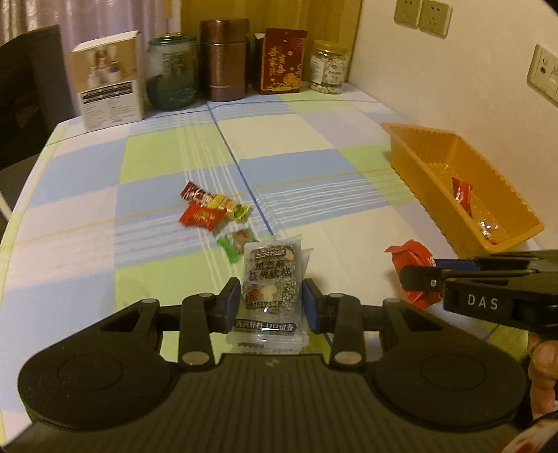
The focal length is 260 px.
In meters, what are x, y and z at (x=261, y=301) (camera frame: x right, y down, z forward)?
(-0.006, 0.047, 0.148)

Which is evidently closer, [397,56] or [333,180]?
[333,180]

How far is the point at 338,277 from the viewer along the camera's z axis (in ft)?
0.84

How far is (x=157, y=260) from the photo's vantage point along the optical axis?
0.25 metres

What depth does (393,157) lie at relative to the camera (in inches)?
15.32

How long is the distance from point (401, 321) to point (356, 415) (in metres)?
0.04

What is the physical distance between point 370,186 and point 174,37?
479 millimetres

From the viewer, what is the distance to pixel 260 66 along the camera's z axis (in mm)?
533

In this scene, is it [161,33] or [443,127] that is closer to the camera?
[443,127]

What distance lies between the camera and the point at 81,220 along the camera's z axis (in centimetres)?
27.6

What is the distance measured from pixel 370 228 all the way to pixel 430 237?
91 millimetres

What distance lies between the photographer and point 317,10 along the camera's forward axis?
0.54 m

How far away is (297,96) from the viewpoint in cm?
60.1

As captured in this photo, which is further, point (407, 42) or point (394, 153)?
point (407, 42)

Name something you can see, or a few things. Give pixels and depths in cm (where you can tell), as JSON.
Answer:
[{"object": "clear sesame bar", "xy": [270, 285]}, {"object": "table", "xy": [314, 146], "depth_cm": 43.1}, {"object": "box", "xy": [107, 80], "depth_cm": 37.8}]

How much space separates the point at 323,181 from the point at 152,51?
43.1 cm

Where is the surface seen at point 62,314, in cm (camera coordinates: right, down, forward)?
(-21.2, 9.6, 18.9)

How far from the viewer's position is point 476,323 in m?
0.21
